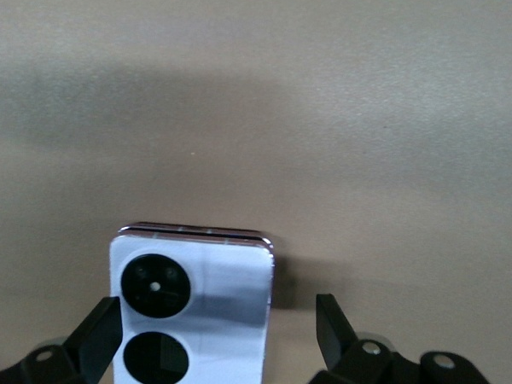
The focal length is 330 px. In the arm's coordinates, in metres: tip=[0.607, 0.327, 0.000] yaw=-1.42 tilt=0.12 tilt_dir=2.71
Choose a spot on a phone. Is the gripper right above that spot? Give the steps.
Phone: pixel (192, 286)
Going straight down, the gripper lands at: (219, 300)
Offset right in the image ≈ -0.010 m
Offset up in the image ≈ 0.017 m
Image right, in the arm's axes = (cos(yaw), sin(yaw)) = (cos(-1.42), sin(-1.42)) = (0.150, -0.989)
Image up, in the arm's axes = (-sin(yaw), cos(yaw)) = (0.989, 0.150)
Move = offset right · image right + offset up · image up = -0.010 · (0.150, -0.989) + 0.017 · (0.989, 0.150) = (0.015, 0.012) m
Target = tip + move = (0.607, 0.327) + (0.015, 0.012) = (0.622, 0.339) m
Distance to move = √(0.015² + 0.012²) = 0.019 m
Lined up (within 0.02 m)? 0.019 < 0.02, so yes
